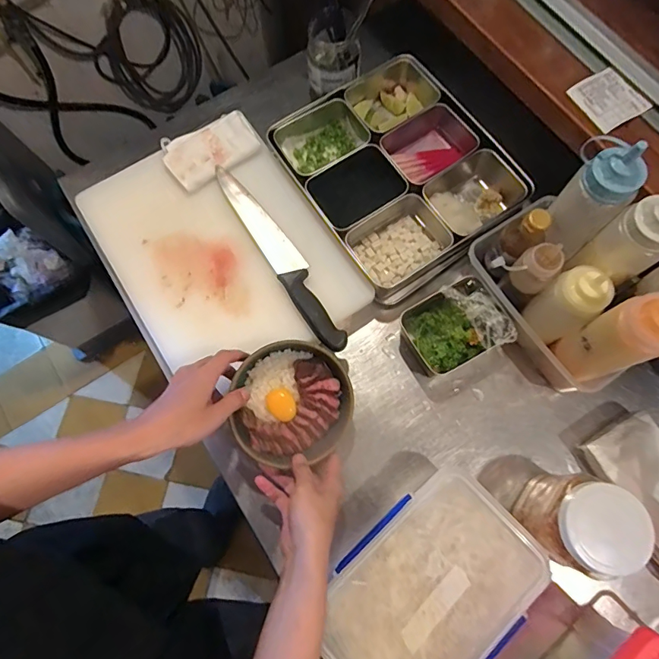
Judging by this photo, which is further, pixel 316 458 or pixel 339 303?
pixel 339 303

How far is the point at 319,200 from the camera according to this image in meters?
0.697

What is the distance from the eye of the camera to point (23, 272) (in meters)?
1.331

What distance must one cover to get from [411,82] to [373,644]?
866 millimetres

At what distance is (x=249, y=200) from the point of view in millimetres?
692

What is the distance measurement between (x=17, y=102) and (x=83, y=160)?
215 mm

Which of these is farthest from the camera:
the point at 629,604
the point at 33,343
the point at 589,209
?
the point at 33,343

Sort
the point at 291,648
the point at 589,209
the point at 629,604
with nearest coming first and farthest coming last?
the point at 291,648
the point at 589,209
the point at 629,604

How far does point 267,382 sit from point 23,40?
3.453ft

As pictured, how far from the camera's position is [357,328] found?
0.677 meters

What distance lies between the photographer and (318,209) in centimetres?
68.7

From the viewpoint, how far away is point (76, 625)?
310mm

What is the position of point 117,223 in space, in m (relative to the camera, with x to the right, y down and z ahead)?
(-0.330, -0.165, 0.695)

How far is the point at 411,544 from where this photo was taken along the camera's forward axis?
522mm

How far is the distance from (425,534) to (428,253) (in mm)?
398

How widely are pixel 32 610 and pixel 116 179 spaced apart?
24.69 inches

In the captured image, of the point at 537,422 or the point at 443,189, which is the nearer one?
the point at 537,422

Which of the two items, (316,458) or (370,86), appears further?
(370,86)

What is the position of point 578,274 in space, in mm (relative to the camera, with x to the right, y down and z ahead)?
(291, -65, 524)

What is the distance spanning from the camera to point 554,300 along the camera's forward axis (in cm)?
56.8

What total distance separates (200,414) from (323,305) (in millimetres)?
235

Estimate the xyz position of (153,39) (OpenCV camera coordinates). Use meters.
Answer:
(-0.467, -0.770, 1.188)

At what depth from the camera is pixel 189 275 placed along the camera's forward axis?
0.662 m
